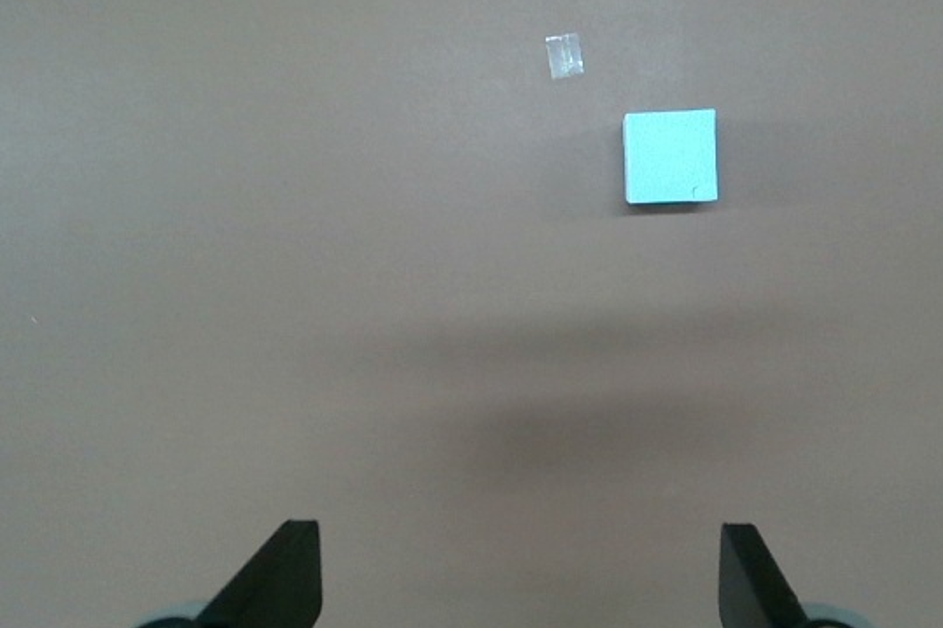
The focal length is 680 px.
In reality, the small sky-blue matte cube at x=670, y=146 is 2.4 inches wide.
